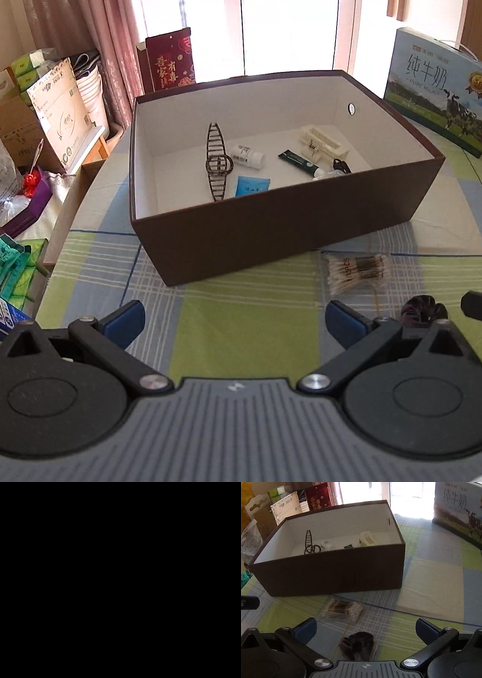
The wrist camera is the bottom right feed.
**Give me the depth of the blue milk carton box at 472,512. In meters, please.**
0.347

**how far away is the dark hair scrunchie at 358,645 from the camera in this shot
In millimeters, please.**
227

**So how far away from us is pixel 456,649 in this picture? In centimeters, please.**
7.3

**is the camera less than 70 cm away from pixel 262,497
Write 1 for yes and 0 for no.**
0

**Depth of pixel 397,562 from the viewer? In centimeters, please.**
27.3

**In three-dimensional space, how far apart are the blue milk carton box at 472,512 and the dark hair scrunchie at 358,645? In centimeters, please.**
49.0

